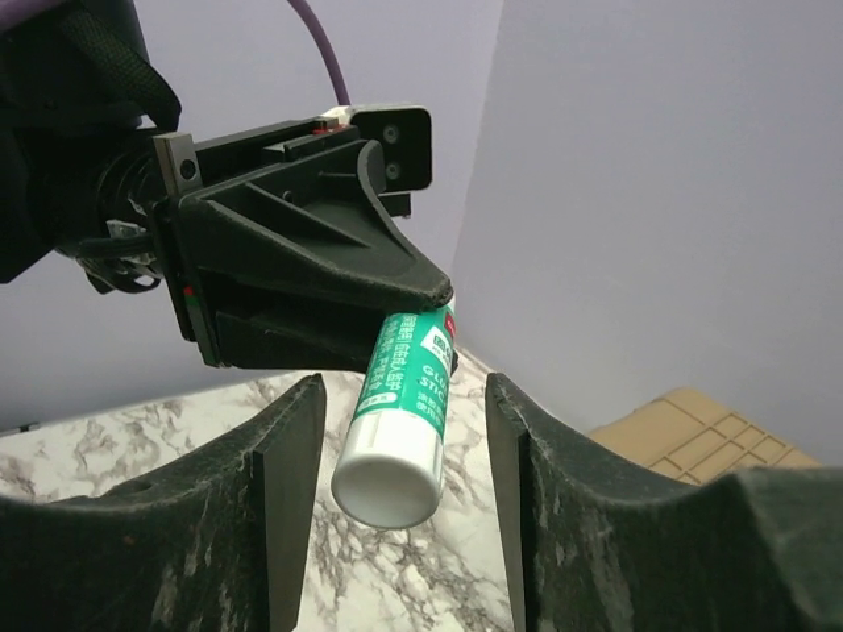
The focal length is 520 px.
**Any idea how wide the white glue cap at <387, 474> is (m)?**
Roughly 0.02m.

